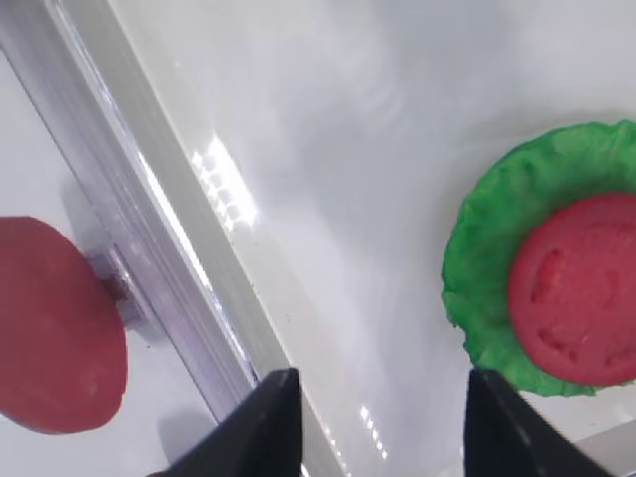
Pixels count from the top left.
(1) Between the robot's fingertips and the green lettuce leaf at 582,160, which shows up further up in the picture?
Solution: The green lettuce leaf at 582,160 is further up in the picture.
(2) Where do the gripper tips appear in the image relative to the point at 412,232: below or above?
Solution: The gripper tips appear below the point at 412,232 in the image.
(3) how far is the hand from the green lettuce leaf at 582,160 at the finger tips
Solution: The gap is 14.7 cm.
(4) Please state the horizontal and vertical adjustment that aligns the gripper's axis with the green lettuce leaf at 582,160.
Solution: It's 7.9 cm to the right and 2.3 cm up.
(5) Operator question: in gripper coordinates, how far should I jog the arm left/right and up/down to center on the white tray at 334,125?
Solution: The sideways and vertical offset from the gripper's axis to the white tray at 334,125 is 1.9 cm to the left and 3.4 cm up.
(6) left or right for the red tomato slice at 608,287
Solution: Right, no doubt.
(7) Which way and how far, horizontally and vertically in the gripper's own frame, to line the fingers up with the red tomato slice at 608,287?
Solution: To center the red tomato slice at 608,287 on the tool axis, the gripper moves 9.0 cm to the right and 2.5 cm down.
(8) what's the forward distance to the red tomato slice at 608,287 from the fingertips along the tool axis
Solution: Something like 10.9 cm.
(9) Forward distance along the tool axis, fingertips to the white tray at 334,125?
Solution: 13.9 cm more.
